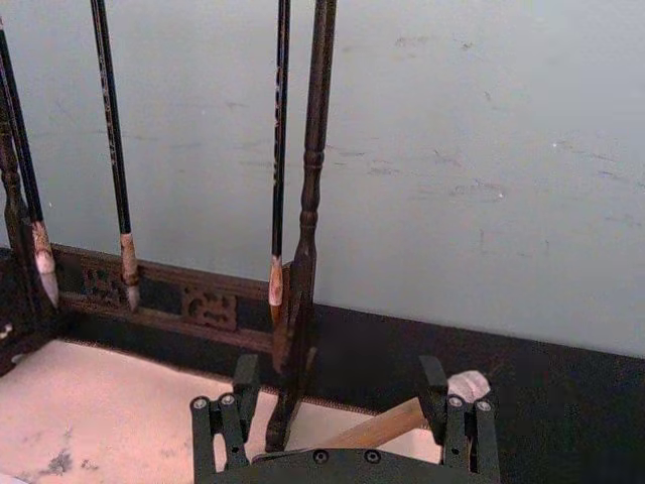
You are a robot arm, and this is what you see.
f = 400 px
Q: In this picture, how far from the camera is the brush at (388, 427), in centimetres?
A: That's 22.2 cm.
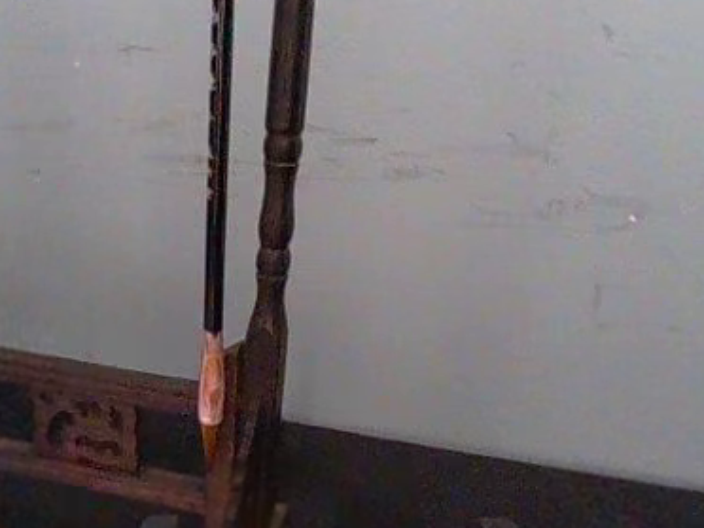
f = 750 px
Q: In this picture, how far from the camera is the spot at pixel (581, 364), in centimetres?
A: That's 43.2 cm.
